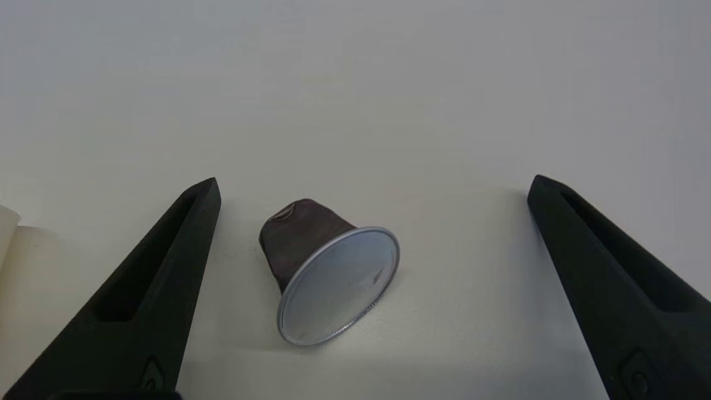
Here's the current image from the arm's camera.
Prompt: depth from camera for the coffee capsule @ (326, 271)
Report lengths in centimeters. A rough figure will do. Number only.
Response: 10

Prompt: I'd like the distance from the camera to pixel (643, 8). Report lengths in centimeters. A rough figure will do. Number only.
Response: 17

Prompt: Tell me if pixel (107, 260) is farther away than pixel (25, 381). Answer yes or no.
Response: yes

